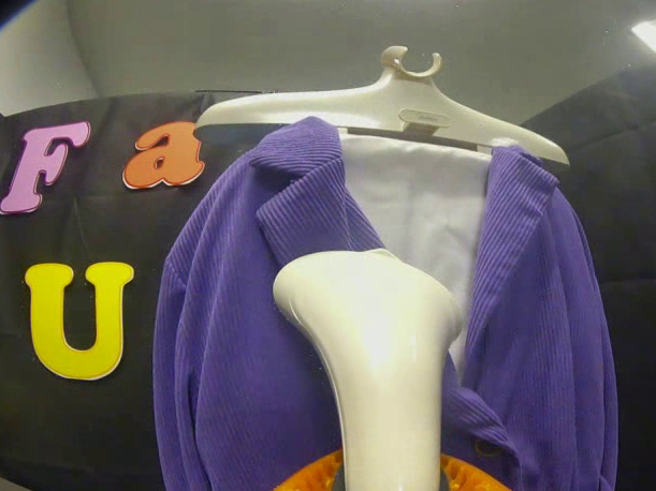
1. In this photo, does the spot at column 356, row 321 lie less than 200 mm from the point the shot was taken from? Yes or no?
Yes.
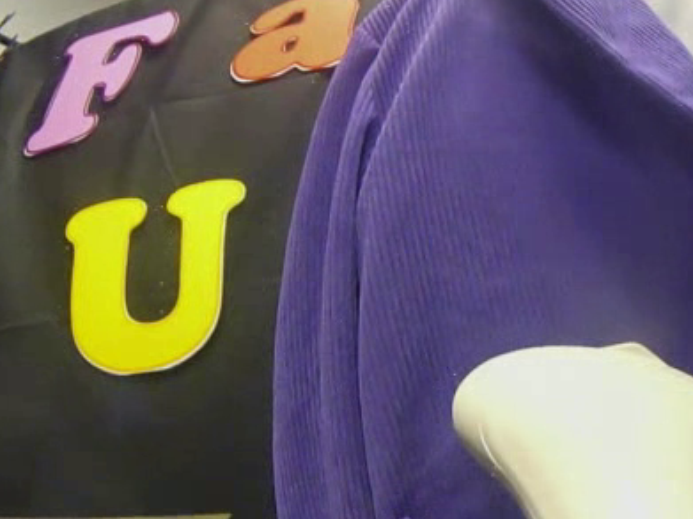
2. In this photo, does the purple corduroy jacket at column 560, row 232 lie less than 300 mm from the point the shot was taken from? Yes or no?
Yes.
